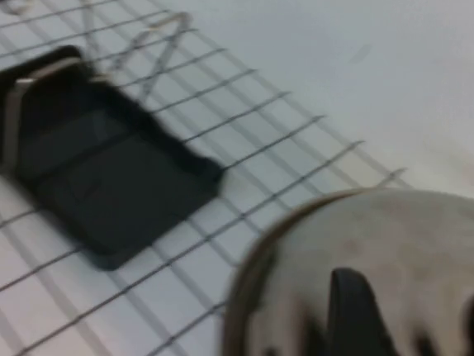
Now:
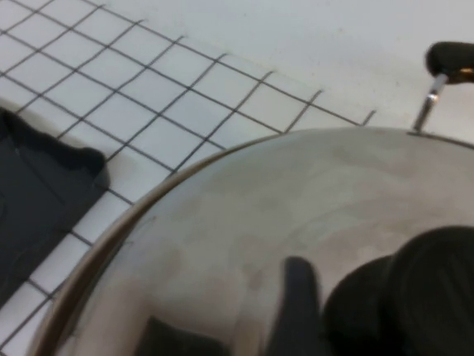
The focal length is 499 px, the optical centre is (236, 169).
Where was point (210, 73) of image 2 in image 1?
[307, 129]
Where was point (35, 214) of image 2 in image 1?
[157, 199]
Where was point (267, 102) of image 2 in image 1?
[352, 163]
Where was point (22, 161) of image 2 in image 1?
[148, 155]
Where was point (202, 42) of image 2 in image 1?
[303, 101]
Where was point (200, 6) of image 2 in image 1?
[312, 72]
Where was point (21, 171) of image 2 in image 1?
[146, 162]
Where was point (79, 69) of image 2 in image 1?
[200, 95]
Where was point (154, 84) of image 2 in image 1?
[260, 124]
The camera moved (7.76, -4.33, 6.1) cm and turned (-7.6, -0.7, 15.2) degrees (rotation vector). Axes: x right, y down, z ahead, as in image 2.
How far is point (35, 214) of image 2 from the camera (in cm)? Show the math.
Match in image 1: (157, 199)
Lens distortion: small
Corrected for the turn = (157, 199) rotated by (7.6, 0.7, -15.2) degrees = (165, 152)
Disparity in x = 165 - 35 = 130 px
Pixels from centre = 165 - 236 = -71 px
Depth = (focal length · move right - pixels from centre · move ahead) / disparity = (499 · 7.76 - (-71) · 6.1) / 130 = (3872.24 - (-433.1)) / 130 = 4305.34 / 130 = 33.1 cm
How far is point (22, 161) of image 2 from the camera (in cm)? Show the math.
Match in image 1: (148, 155)
Lens distortion: small
Corrected for the turn = (148, 155) rotated by (7.6, 0.7, -15.2) degrees = (144, 112)
Disparity in x = 144 - 22 = 122 px
Pixels from centre = 144 - 236 = -92 px
Depth = (focal length · move right - pixels from centre · move ahead) / disparity = (499 · 7.76 - (-92) · 6.1) / 122 = (3872.24 - (-561.2)) / 122 = 4433.44 / 122 = 36.3 cm
